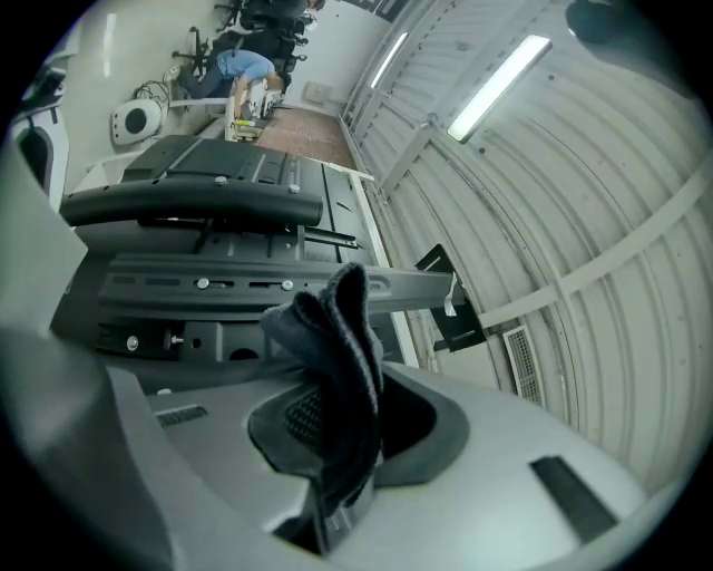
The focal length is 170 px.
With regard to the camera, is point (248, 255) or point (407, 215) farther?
point (407, 215)

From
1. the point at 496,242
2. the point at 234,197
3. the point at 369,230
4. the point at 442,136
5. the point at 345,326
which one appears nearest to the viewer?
the point at 345,326

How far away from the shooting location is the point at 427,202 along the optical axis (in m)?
1.781

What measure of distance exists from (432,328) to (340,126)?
5.044 metres

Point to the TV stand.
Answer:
[201,280]

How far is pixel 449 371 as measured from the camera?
1.124 m

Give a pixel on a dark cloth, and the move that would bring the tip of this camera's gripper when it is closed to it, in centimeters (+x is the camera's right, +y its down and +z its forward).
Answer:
(335,335), offset (-0.5, -2.8, -2.9)

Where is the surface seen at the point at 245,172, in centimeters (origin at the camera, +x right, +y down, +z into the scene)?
(-20.8, -20.1, 23.8)

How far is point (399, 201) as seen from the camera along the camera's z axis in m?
2.208

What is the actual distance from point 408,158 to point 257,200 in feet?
8.053

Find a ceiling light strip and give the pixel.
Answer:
[496, 85]

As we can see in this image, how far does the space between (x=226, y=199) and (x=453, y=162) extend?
204.8 centimetres

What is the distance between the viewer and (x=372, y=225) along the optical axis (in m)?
0.722

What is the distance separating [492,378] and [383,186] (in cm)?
258.1

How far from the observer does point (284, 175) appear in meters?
0.281

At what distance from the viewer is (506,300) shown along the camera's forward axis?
1.052 m

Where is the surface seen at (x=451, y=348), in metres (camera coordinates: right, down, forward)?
(0.224, 0.161, 0.370)

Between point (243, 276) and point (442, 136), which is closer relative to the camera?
point (243, 276)

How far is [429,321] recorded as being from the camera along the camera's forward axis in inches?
58.89

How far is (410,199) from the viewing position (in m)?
2.016
